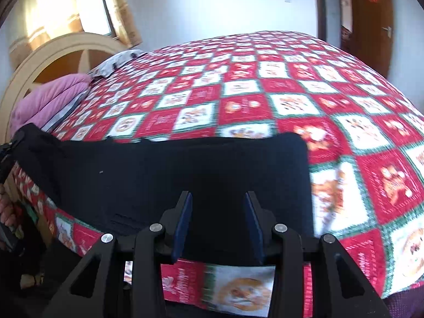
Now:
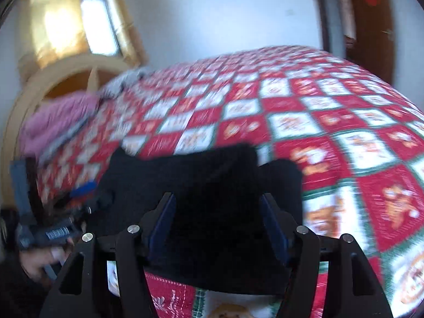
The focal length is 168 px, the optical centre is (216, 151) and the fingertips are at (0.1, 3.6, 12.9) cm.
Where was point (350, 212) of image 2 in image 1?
[351, 186]
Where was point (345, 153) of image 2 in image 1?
[343, 133]
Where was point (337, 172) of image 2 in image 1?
[338, 150]
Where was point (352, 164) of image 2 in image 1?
[351, 143]
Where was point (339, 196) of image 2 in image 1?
[340, 171]
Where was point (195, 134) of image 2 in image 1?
[195, 110]
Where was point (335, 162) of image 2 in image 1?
[335, 141]
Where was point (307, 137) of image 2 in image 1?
[308, 116]
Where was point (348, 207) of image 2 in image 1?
[349, 182]
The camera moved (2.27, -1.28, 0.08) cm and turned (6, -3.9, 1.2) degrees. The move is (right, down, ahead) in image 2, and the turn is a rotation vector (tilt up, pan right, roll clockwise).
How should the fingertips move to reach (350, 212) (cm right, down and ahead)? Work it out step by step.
Match in image 1: (351, 186)
Lens distortion: too large to triangulate
Estimated depth ≈ 12.1 cm
Right of the camera ≈ 13.6 cm
Down from the camera ≈ 6.1 cm
From the fingertips = (right, down, depth) - fingertips = (13.6, 6.1, 12.1) - (0.1, 3.6, 12.9) = (13.5, 2.5, -0.8) cm
Between the fingers? no
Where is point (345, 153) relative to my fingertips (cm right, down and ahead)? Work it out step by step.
Match in image 1: (343, 133)
Lens distortion: too large to triangulate
Estimated depth ≈ 17.7 cm
Right of the camera ≈ 17.3 cm
Down from the camera ≈ 0.3 cm
From the fingertips = (right, down, depth) - fingertips = (17.3, 0.3, 17.7) - (0.1, 3.6, 12.9) = (17.2, -3.3, 4.8) cm
Between the fingers? no
